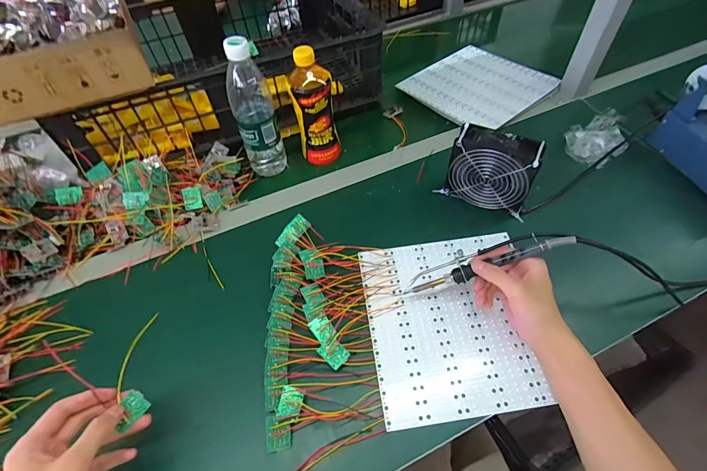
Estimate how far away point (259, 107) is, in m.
0.544
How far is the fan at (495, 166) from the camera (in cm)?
54.3
